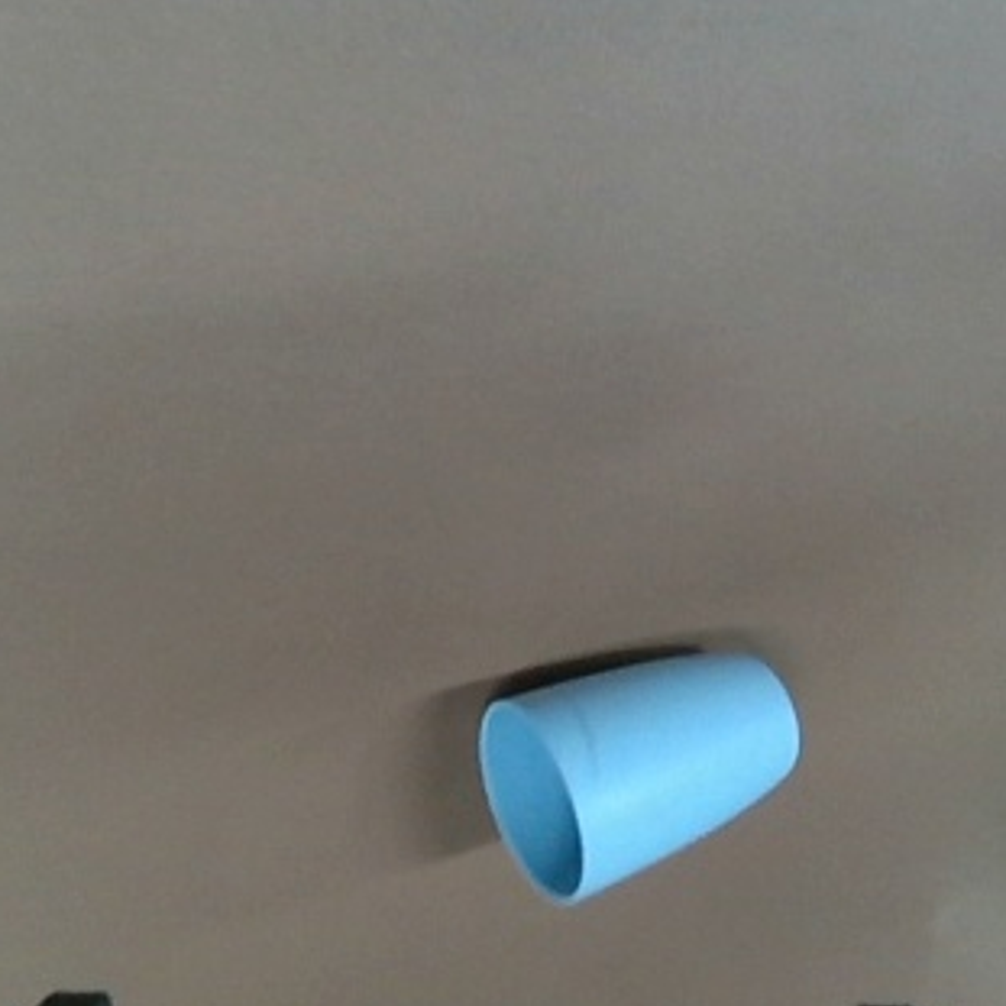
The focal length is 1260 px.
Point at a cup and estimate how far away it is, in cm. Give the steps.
Position in the image: (622, 765)
Edges: (492, 813), (797, 726)
Span in pixels = √((797 - 492)² + (813 - 726)²) = 317 px
Real span ≈ 12.0 cm
Distance from the camera = focal length · real span / span in pixels = 1260 · 12.0 / 317 = 47.7 cm
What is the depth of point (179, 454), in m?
0.383
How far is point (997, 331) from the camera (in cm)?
50.6
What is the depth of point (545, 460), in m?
0.442
